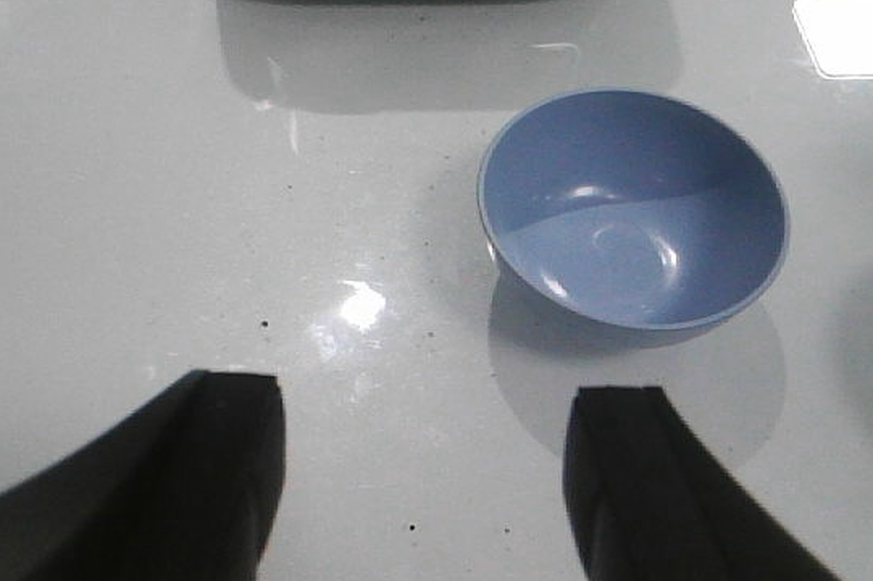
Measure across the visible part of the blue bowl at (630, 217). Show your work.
True size: about 13.2 cm
Opposite edges: (478, 188), (788, 232)
Apparent size = sqrt((788 - 478)^2 + (232 - 188)^2) = 313 px
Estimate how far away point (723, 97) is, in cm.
46.3
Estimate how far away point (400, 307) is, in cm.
37.7
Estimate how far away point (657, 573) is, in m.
0.08
